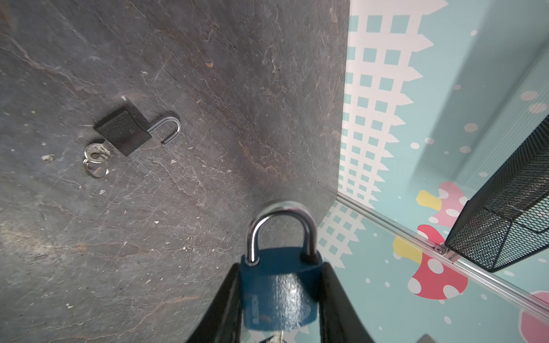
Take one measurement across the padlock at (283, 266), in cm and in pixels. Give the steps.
Physical size ≈ 3.5 cm
Edge pixels: (240, 266), (322, 266)
Apparent size = 322 − 240 = 82 px
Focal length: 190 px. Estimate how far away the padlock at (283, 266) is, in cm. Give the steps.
Distance from the camera = focal length × physical size / apparent size = 190 × 3.5 / 82 = 8.1 cm
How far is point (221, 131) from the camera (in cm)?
26.3
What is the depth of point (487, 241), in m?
0.42
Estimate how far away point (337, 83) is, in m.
0.47
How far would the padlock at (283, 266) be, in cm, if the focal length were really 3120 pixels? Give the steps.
Distance from the camera = focal length × physical size / apparent size = 3120 × 3.5 / 82 = 133.2 cm
